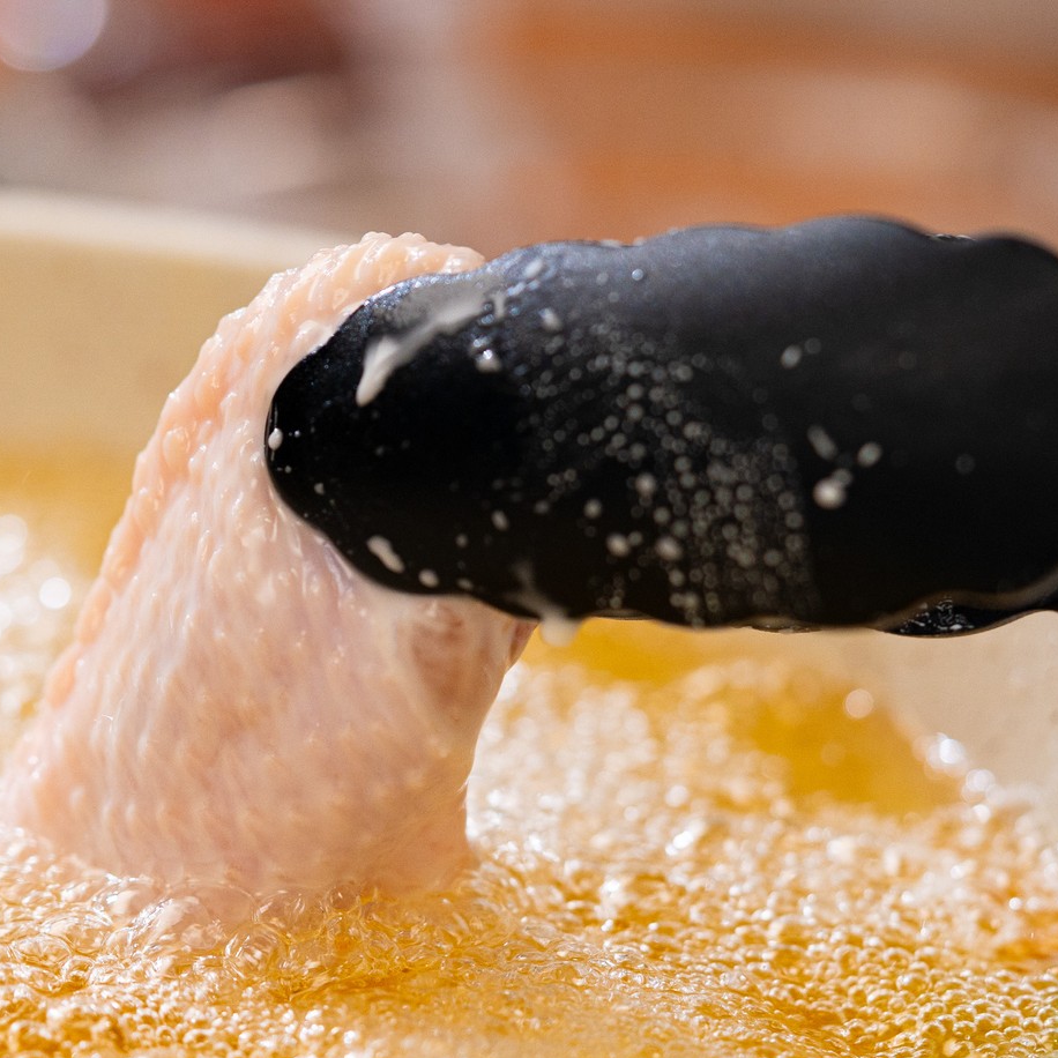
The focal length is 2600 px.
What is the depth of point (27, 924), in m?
0.239
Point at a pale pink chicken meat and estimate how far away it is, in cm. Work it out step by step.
Pixel: (262, 649)
Opposite edges: (243, 884), (291, 274)
Size in the image = sqrt((291 - 243)^2 + (884 - 274)^2) = 612 px
True size ≈ 5.5 cm
Distance from the camera = focal length * true size / size in the image = 2600 * 5.5 / 612 = 23.4 cm
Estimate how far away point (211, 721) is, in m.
0.236
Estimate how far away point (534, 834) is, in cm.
25.9
